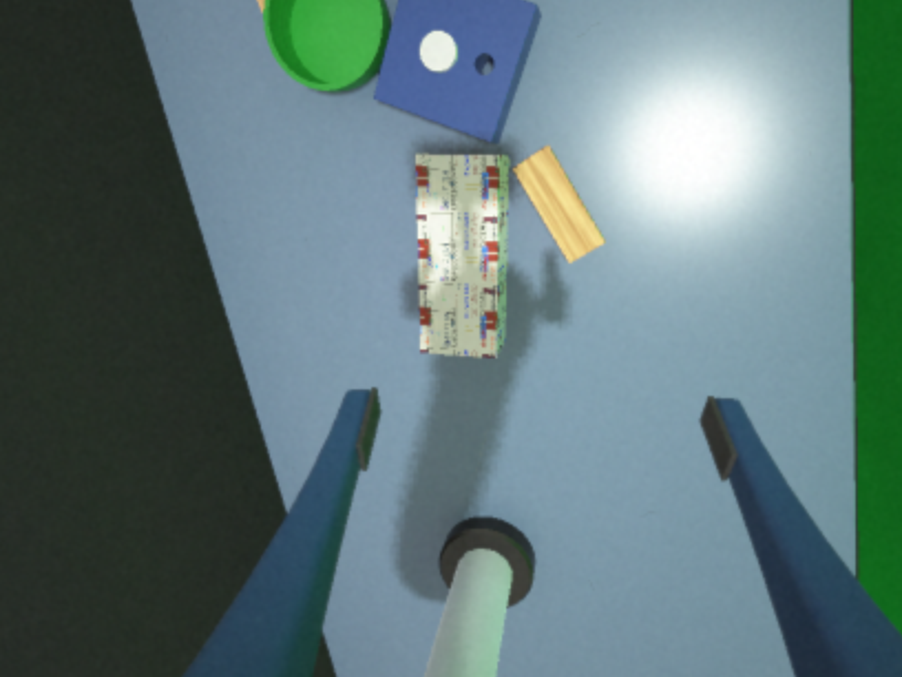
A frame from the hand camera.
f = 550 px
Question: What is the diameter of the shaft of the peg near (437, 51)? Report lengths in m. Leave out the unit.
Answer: 0.025

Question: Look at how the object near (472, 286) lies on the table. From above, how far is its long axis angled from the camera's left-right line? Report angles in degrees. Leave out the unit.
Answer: 90

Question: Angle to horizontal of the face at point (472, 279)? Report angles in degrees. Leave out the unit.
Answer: 0

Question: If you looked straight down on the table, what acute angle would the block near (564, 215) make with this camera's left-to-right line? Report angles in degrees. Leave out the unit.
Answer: 56

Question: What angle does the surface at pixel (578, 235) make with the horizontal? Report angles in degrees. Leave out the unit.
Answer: 0

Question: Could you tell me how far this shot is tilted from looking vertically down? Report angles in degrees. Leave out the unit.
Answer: 23

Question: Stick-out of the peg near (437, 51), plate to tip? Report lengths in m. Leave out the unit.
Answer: 0.007

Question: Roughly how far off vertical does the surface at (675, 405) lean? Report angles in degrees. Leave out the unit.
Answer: 90

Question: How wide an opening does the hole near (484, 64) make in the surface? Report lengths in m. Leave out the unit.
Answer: 0.014

